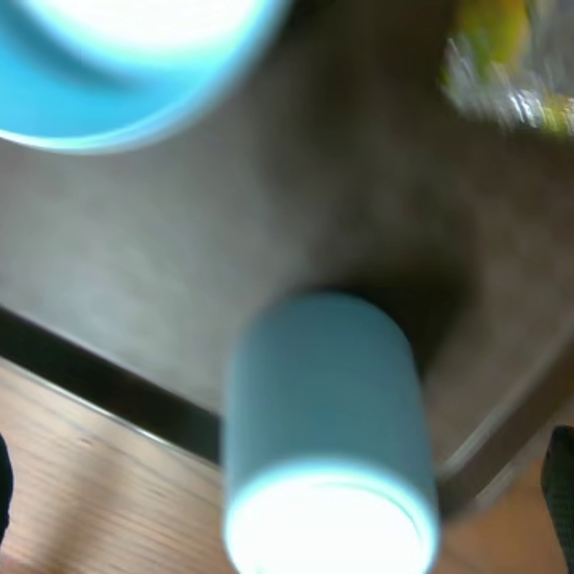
Q: Estimate the left/right move needed to align the gripper with the serving tray at (174, 239).
A. 4.0 cm left B. 4.0 cm right
A: A.
Q: How big is the gap between the gripper tips and the pale cup at (324, 416)?
A. 48.3 cm B. 10.5 cm C. 4.9 cm D. 22.5 cm
A: C.
Q: How far forward along the gripper's axis does the serving tray at (174, 239) sit relative to the gripper's fingertips?
A. 36.9 cm B. 24.7 cm C. 11.1 cm D. 16.5 cm
A: C.
Q: Report the horizontal and vertical correction that brings the gripper in line with the bowl at (78, 64).
A. 6.7 cm left, 6.7 cm up B. 6.7 cm right, 6.7 cm up C. 6.7 cm right, 6.7 cm down D. 6.7 cm left, 6.7 cm down
A: A.
Q: How far does the hand need to go straight ahead to be even with the bowl at (78, 64)?
A. 17.5 cm B. 7.1 cm C. 11.1 cm
A: C.
